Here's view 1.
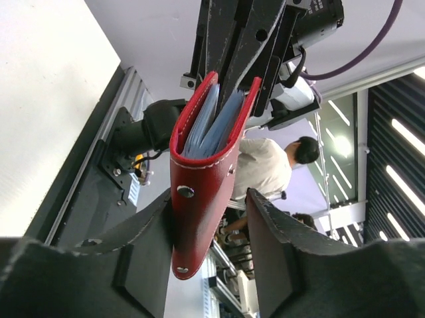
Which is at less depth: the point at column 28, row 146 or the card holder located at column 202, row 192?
Looks like the card holder located at column 202, row 192.
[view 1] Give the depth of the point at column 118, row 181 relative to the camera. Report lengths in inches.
Its depth is about 18.0 in.
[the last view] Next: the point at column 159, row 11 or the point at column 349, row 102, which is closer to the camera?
The point at column 159, row 11 is closer.
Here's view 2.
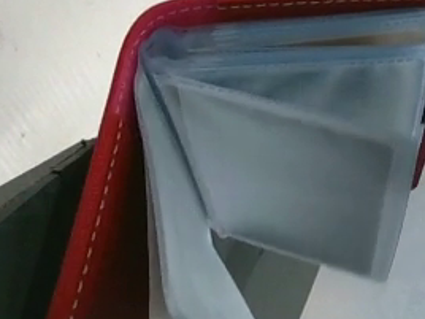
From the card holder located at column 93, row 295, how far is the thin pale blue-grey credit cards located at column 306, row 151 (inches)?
About 2.1 in, straight-line.
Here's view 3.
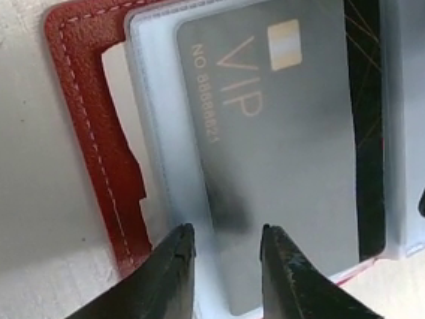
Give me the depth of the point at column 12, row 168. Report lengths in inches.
5.0 in from the camera.
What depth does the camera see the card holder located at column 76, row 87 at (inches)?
Around 5.0 in.
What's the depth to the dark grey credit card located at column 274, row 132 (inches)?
Its depth is about 5.9 in.
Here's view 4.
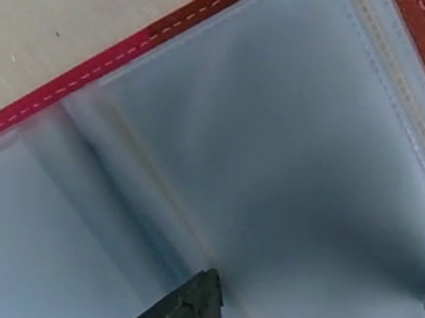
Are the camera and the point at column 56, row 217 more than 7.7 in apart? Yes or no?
no
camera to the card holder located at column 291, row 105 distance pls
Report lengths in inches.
Estimated at 5.4 in.
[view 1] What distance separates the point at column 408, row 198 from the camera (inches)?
Estimated at 155.3 in.
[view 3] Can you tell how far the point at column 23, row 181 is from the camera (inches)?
Somewhere near 5.0 in.
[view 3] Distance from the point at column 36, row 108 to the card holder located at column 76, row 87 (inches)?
My estimate is 0.4 in.
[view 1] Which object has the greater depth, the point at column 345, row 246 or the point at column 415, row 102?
The point at column 415, row 102, it's more distant.
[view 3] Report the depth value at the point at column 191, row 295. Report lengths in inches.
About 5.8 in from the camera.
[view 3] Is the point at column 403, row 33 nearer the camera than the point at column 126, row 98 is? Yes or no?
no
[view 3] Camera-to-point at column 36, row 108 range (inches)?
Somewhere near 4.9 in.
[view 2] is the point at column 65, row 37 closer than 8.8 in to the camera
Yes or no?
no
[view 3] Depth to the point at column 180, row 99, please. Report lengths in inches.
Somewhere near 5.3 in.
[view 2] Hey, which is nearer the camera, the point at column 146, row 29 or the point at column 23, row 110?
The point at column 146, row 29 is closer to the camera.
